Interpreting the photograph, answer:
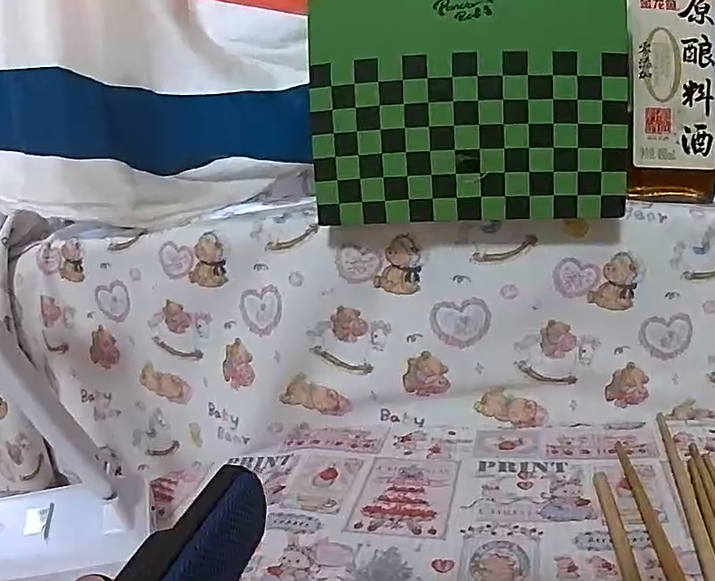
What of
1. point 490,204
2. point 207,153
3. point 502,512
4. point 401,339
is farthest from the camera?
point 207,153

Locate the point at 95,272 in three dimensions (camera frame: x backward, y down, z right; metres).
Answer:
(-0.392, -0.014, -0.202)

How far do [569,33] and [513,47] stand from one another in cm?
3.1

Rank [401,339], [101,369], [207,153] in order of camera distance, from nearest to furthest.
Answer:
[401,339]
[207,153]
[101,369]

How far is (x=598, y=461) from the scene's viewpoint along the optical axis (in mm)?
295

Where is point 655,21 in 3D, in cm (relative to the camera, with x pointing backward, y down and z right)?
(-28.1, -17.3, 17.5)

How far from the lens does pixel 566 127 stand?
26.9cm

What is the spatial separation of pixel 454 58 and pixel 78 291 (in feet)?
1.056

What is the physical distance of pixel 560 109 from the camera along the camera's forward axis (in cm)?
26.6

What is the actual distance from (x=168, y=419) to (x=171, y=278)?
0.378 ft

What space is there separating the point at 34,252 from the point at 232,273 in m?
0.186

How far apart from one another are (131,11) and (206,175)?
134 mm

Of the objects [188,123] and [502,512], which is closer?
[502,512]

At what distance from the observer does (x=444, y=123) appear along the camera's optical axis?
283 mm

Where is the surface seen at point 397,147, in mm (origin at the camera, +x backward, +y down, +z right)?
(-293, -77, 20)

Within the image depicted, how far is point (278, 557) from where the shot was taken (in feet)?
0.835

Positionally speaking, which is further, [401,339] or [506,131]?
[401,339]

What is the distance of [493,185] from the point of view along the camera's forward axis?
0.288 meters

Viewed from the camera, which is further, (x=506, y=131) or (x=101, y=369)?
(x=101, y=369)

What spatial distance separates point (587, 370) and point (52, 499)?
34.6 centimetres

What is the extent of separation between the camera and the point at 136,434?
0.428 metres

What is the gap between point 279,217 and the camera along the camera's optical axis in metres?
0.350

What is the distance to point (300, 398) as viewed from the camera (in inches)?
14.68
